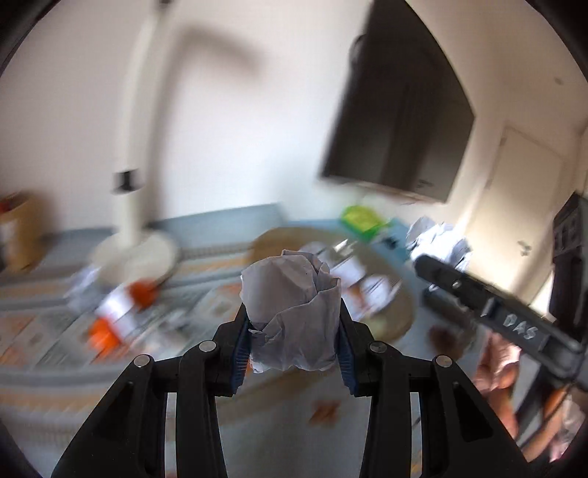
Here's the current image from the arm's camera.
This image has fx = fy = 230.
d_depth(the spot at (205, 202), the spot at (250, 337)):
35 centimeters
the spot at (197, 285) camera depth:
32 centimeters
depth to the spot at (291, 175):
52 centimeters
